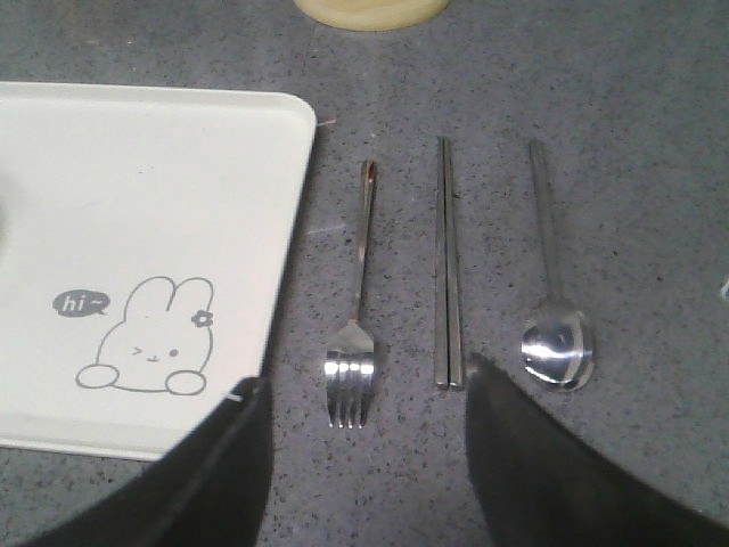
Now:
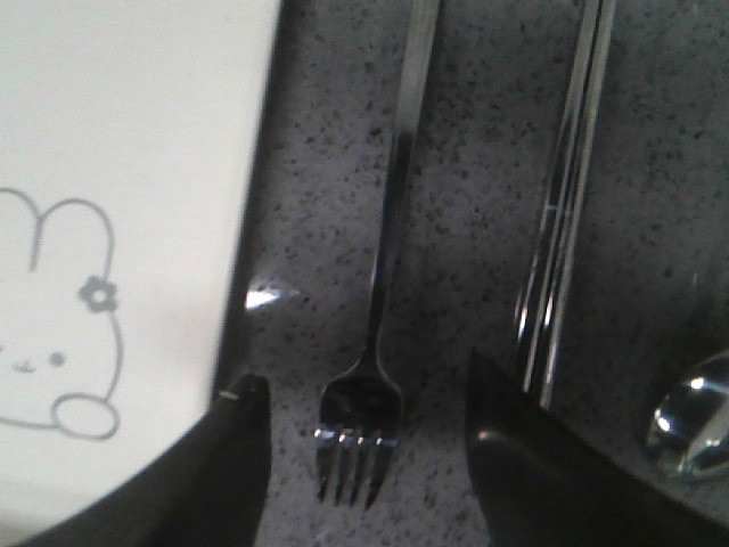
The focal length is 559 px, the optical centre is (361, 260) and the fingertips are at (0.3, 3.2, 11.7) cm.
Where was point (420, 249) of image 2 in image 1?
[377, 286]
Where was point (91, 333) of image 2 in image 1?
[196, 337]
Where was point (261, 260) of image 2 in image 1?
[292, 298]
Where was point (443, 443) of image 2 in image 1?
[405, 382]
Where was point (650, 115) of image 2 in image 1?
[480, 224]
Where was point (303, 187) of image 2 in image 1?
[313, 265]
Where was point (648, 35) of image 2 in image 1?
[470, 197]
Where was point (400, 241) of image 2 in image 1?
[366, 281]
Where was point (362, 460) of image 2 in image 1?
[355, 396]
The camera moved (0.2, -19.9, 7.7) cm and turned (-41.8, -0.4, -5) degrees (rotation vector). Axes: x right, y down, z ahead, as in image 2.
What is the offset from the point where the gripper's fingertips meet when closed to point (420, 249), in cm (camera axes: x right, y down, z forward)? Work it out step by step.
In image 1: (377, 286)
Lens distortion: small
Corrected for the turn = (377, 286) rotated by (41.8, 0.4, 5) degrees = (405, -192)
Parallax in y = -192 - 249 = -441 px
Pixels from centre = -192 - 260 = -452 px
Depth = (focal length · move down - pixels from centre · move ahead) / parallax = (559 · (-19.9) - (-452) · 7.7) / (-441) = (-11124.1 - (-3480.4)) / (-441) = -7643.7 / (-441) = 17.3 cm
Right of the camera = (x - centre x) · depth / focal length = (420 - 361) · 17.3 / 559 = 1.8 cm
Down from the camera = (y - centre y) · depth / focal length = (249 - 260) · 17.3 / 559 = -0.3 cm
Offset = (right, down, depth) - fingertips = (1.8, -0.3, 17.3) - (0.3, 3.2, 11.7) = (1.5, -3.5, 5.6) cm
Is that point where the fingertips would close? no
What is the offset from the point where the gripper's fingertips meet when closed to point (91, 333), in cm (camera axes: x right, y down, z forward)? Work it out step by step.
In image 1: (196, 337)
Lens distortion: small
Corrected for the turn = (196, 337) rotated by (41.8, 0.4, 5) degrees = (181, -135)
Parallax in y = -135 - 333 = -468 px
Pixels from centre = -135 - 260 = -395 px
Depth = (focal length · move down - pixels from centre · move ahead) / parallax = (559 · (-19.9) - (-395) · 7.7) / (-468) = (-11124.1 - (-3041.5)) / (-468) = -8082.6 / (-468) = 17.3 cm
Right of the camera = (x - centre x) · depth / focal length = (91 - 361) · 17.3 / 559 = -8.4 cm
Down from the camera = (y - centre y) · depth / focal length = (333 - 260) · 17.3 / 559 = 2.3 cm
Offset = (right, down, depth) - fingertips = (-8.4, 2.3, 17.3) - (0.3, 3.2, 11.7) = (-8.7, -0.9, 5.6) cm
Is that point where the fingertips would close? no
